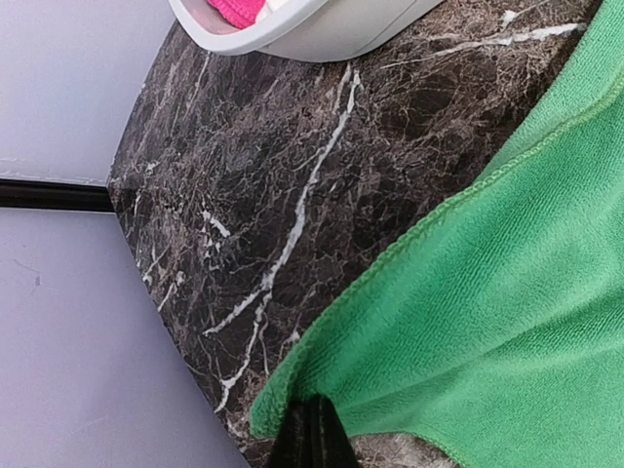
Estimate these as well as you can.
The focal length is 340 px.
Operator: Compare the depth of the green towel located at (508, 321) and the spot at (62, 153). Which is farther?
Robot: The spot at (62, 153)
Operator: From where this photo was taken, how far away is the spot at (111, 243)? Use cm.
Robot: 41.1 centimetres
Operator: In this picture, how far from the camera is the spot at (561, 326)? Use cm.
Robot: 10.9 centimetres
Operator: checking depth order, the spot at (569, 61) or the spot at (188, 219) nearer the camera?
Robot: The spot at (569, 61)
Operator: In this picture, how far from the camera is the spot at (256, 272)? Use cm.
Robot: 22.4 centimetres
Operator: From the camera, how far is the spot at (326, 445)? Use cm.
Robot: 6.6 centimetres
